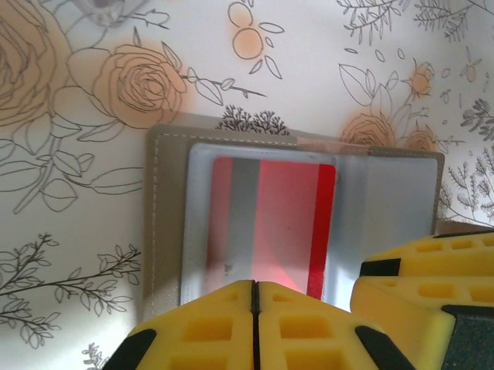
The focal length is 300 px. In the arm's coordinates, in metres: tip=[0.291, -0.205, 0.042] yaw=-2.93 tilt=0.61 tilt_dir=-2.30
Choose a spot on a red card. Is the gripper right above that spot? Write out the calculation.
Red card: pixel (285, 223)
Going straight down, the gripper lands at: (231, 275)
Gap right in the picture ≈ 0.023 m
Gap up in the picture ≈ 0.017 m
Picture right, in the arm's axes = (cos(yaw), sin(yaw)) = (cos(-2.93), sin(-2.93)) = (-0.978, -0.210)
Picture up, in the arm's axes = (-sin(yaw), cos(yaw)) = (0.210, -0.978)
Move = gap right × picture right + gap up × picture up = 0.023 × (-0.978, -0.210) + 0.017 × (0.210, -0.978) = (-0.019, -0.021) m
Target = tip + move = (0.291, -0.205) + (-0.019, -0.021) = (0.272, -0.226) m
Distance to move = √((-0.019)² + (-0.021)²) = 0.028 m
Lined up (within 0.02 m)? 0.028 ≥ 0.02, so no
